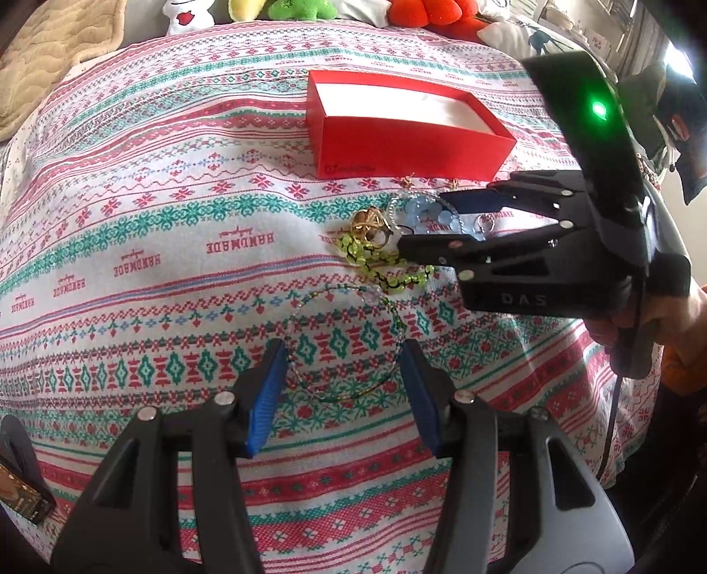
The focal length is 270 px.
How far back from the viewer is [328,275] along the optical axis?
0.507ft

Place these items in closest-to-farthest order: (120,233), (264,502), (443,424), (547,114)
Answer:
1. (443,424)
2. (264,502)
3. (120,233)
4. (547,114)

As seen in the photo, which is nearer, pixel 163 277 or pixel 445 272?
pixel 163 277

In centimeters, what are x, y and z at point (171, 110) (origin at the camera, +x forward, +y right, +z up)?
(20.4, -18.0, 17.8)

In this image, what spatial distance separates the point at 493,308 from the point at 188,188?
19.6cm

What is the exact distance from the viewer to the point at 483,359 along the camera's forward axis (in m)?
0.139

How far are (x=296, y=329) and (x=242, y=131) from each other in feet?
0.600

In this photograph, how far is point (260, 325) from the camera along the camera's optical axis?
137 mm

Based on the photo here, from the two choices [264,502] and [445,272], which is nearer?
[264,502]

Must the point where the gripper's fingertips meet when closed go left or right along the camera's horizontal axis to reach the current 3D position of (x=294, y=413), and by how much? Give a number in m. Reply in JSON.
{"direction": "left", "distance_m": 0.023}

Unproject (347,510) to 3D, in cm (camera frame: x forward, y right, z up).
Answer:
(9.4, 0.2, -11.0)

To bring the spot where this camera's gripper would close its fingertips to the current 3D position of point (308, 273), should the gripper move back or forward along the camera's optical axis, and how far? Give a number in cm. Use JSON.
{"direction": "forward", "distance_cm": 2.1}

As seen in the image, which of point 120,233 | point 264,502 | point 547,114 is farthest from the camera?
point 547,114

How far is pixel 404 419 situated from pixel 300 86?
31.8cm

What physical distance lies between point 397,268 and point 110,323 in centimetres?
18.4

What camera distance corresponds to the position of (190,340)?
0.125m

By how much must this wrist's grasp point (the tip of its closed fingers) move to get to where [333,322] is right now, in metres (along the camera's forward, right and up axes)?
(0.013, -0.004, 0.011)

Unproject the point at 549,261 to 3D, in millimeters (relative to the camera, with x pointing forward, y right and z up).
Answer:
(88, 86, 7)

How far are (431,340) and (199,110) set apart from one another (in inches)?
11.42

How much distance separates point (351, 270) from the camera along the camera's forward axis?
0.532 feet

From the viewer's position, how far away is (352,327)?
5.71 inches

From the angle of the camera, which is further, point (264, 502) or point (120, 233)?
point (120, 233)

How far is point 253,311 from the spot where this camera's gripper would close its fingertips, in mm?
50

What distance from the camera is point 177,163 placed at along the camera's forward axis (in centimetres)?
16.6

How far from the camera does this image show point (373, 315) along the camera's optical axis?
0.151 m

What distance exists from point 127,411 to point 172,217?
11.7 cm

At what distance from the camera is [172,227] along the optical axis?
0.463 ft
